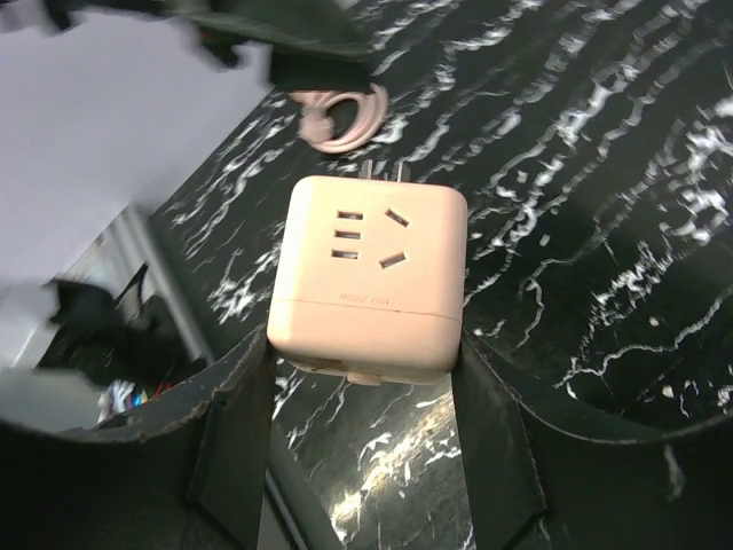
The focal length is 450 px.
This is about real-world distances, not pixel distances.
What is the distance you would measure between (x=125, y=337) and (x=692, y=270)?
490 millimetres

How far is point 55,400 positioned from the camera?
1.947 feet

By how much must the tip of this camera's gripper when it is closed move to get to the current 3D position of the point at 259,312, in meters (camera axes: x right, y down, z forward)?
(-0.120, 0.016, 0.341)

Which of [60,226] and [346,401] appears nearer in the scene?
[346,401]

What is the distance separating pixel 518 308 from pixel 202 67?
1.835 ft

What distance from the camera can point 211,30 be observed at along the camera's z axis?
0.207 metres

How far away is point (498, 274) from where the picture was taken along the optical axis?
0.382m

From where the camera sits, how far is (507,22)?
48.6 cm

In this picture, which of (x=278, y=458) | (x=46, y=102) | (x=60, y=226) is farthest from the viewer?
(x=60, y=226)

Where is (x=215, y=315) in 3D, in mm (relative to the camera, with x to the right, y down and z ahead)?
(-180, 41, 519)

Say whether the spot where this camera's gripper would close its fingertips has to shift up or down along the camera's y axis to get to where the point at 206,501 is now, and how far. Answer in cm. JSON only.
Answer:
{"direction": "down", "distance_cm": 1.9}

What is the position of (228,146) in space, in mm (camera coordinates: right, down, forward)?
(-203, -191, 637)

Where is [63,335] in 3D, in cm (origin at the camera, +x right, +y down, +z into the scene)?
(-26.7, 4.8, 38.6)

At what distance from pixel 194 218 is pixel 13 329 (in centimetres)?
28.2

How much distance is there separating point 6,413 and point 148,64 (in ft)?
1.740

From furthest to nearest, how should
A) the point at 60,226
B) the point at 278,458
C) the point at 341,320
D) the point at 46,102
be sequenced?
the point at 60,226
the point at 46,102
the point at 278,458
the point at 341,320

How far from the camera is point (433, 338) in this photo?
12.2cm

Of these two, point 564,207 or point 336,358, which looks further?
point 564,207

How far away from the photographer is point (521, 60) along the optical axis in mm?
458

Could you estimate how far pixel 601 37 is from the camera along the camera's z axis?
16.73 inches

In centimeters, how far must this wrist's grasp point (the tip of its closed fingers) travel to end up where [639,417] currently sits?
24.7

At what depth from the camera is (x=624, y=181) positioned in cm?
36.3

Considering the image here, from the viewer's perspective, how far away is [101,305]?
1.394 ft

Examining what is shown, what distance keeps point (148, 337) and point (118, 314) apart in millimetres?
53

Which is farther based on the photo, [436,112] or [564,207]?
[436,112]

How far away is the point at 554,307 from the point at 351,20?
25.2cm

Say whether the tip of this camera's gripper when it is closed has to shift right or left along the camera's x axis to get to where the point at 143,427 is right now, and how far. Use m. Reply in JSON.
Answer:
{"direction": "left", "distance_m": 0.034}
